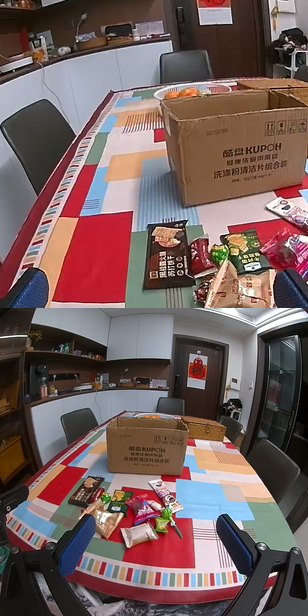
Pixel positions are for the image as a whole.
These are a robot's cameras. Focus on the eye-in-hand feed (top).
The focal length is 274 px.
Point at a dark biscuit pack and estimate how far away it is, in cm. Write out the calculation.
Position in the image: (167, 256)
Endpoints: (146, 257), (190, 252)
Span in pixels = √((190 - 146)² + (257 - 252)²) = 44 px
Physical span ≈ 6.0 cm
Depth = focal length × physical span / span in pixels = 274 × 6.0 / 44 = 37.4 cm
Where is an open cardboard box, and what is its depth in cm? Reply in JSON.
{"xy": [237, 150], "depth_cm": 41.1}
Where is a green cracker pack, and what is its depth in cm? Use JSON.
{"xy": [244, 251], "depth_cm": 34.6}
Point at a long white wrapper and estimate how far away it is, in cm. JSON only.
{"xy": [303, 218], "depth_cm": 38.1}
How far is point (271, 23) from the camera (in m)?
2.10
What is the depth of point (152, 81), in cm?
217.0
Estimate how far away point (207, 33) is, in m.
2.35
